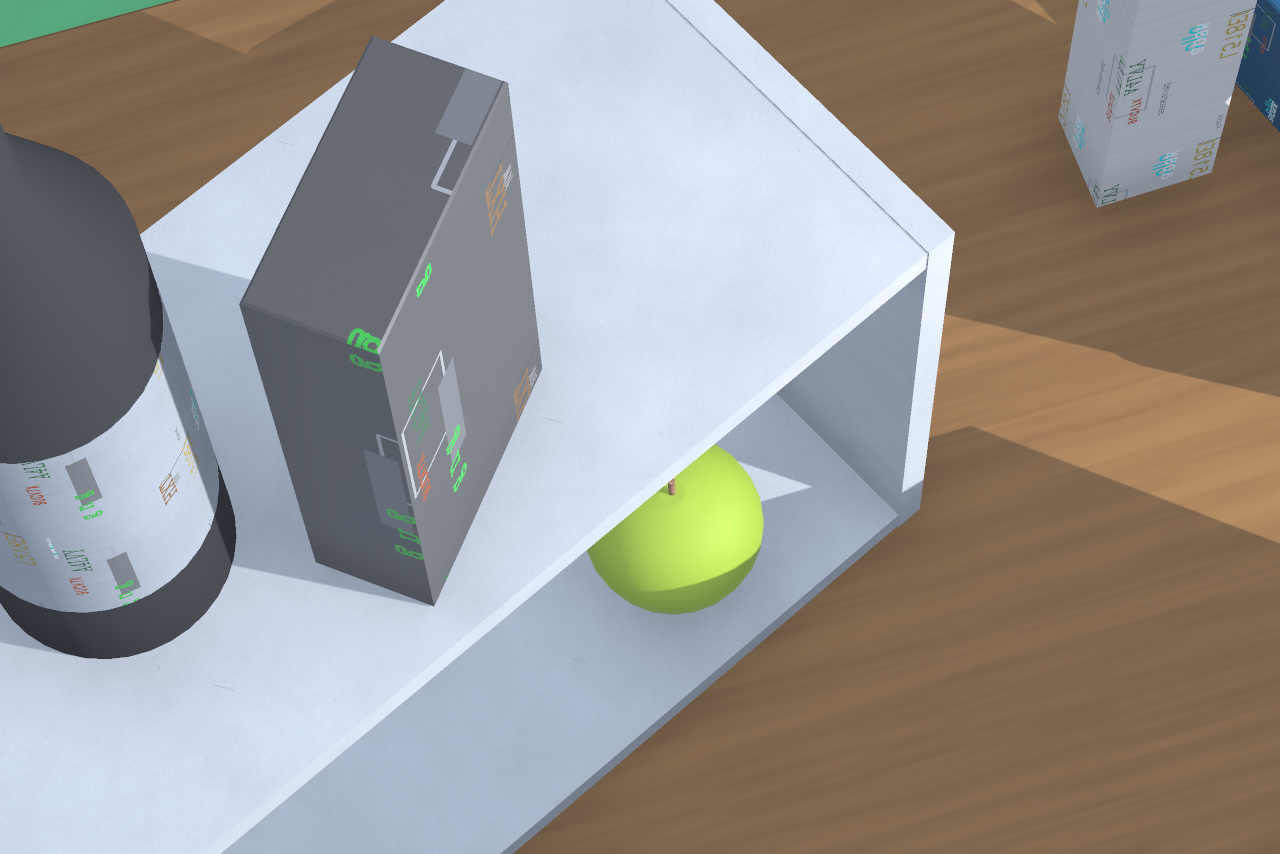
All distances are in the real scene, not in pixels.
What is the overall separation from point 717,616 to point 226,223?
272 mm

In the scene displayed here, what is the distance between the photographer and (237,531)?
3.536 ft

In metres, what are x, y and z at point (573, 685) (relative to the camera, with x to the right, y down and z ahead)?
(-0.024, 0.094, 1.286)

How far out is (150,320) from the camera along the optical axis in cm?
92.0

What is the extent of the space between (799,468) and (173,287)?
11.70 inches

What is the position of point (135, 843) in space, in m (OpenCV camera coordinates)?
(-0.148, 0.122, 1.039)

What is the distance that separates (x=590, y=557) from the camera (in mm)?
1276

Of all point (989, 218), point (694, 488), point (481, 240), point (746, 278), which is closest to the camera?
point (481, 240)

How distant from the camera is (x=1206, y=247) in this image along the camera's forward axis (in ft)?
4.47

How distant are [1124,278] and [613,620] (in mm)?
241

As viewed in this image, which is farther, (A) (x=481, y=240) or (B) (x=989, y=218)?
(B) (x=989, y=218)

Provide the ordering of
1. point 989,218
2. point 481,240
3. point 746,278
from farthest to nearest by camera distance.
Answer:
point 989,218 > point 746,278 > point 481,240

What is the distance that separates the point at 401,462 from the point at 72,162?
12.7 cm

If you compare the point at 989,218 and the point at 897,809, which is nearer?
the point at 897,809

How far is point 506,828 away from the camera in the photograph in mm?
1265

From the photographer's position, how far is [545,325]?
110.3cm

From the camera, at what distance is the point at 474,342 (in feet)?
3.27

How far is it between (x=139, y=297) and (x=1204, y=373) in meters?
0.55

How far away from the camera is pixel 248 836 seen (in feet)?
4.16

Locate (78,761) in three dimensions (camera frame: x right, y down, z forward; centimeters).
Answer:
(-16.6, 9.9, 105.0)

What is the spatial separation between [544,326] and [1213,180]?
1.232 ft

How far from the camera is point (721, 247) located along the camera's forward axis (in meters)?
1.11

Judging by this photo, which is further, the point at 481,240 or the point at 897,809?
the point at 897,809
